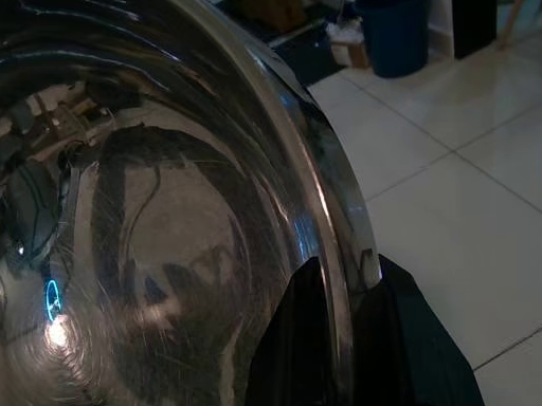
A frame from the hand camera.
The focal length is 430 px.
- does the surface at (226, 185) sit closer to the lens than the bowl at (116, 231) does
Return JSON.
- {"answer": true}
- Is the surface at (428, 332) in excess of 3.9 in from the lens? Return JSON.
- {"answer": false}
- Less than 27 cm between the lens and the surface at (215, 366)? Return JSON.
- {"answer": true}
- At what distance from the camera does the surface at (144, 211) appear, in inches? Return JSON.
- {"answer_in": 5.4}
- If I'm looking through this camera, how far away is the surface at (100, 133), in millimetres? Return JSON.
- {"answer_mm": 142}
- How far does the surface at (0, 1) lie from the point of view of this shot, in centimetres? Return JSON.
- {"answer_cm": 11.5}
